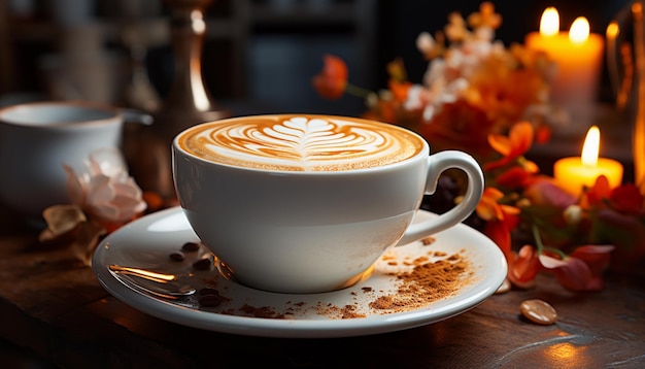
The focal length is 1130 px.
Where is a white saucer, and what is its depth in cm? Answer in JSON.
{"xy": [286, 306], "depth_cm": 43.2}
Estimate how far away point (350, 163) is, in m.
0.43
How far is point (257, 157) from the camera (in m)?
0.43
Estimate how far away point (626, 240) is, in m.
0.52
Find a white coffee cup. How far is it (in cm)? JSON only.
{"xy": [311, 195], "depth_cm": 41.5}
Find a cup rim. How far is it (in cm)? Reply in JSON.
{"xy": [302, 173], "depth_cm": 41.2}
